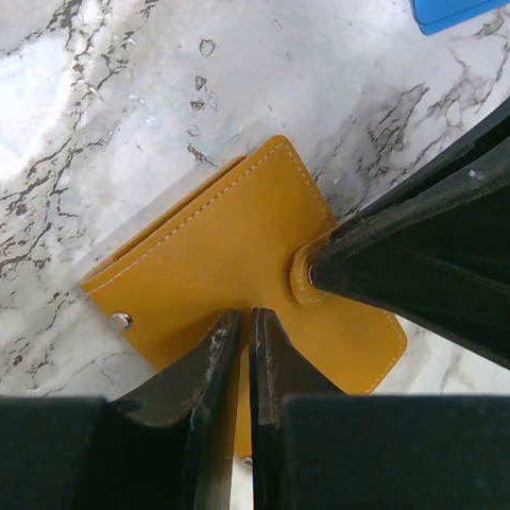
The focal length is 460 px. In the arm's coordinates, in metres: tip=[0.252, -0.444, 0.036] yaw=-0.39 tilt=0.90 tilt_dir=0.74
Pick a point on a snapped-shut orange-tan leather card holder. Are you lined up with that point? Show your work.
Snapped-shut orange-tan leather card holder: pixel (218, 257)
Spot straight below the gripper: (224, 308)
Offset right in the image: about -0.008 m
Offset up in the image: about 0.020 m
Image right, in the arm's axes = (cos(yaw), sin(yaw)) = (cos(-0.39), sin(-0.39)) = (0.925, -0.380)
Image up, in the arm's axes = (-sin(yaw), cos(yaw)) = (0.380, 0.925)
Move = offset right * image right + offset up * image up = -0.008 * (0.925, -0.380) + 0.020 * (0.380, 0.925) = (0.000, 0.022) m
Target = tip + move = (0.252, -0.444) + (0.000, 0.022) = (0.252, -0.422) m
Length of the move = sqrt(0.000^2 + 0.022^2) = 0.022 m
Lined up (within 0.02 m)? 0.022 >= 0.02, so no
